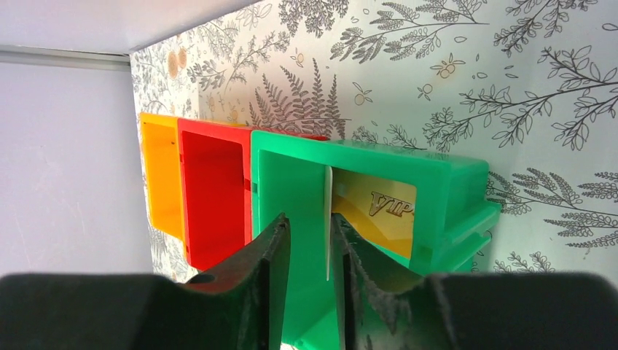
Along the approach vector, what's the offset from the TCP to the tan-gold credit card at (374, 200)?

0.029m

pointing line of jaws within 0.02m of the tan-gold credit card at (374, 200)

no

